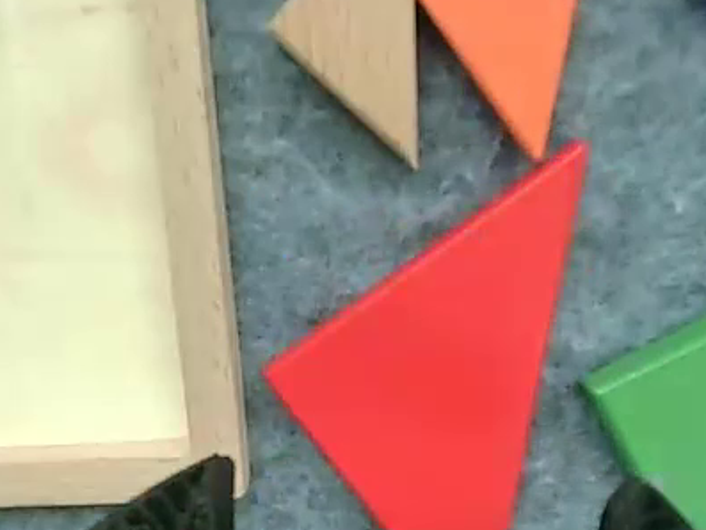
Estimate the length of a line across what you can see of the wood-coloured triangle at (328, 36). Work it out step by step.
Actual span ≈ 2.3 cm
Endpoints: (276, 37), (415, 35)
Span in the image = √((415 − 276)² + (37 − 35)²) = 139 px
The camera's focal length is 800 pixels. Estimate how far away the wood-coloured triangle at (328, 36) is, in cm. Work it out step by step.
Depth = focal length × actual span ÷ span in the image = 800 × 2.3 ÷ 139 = 13.2 cm
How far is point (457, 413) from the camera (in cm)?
14.3
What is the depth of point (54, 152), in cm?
14.9
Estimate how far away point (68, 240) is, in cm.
15.2
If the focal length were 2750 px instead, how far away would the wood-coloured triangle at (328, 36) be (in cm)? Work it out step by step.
Depth = focal length × actual span ÷ span in the image = 2750 × 2.3 ÷ 139 = 45.5 cm
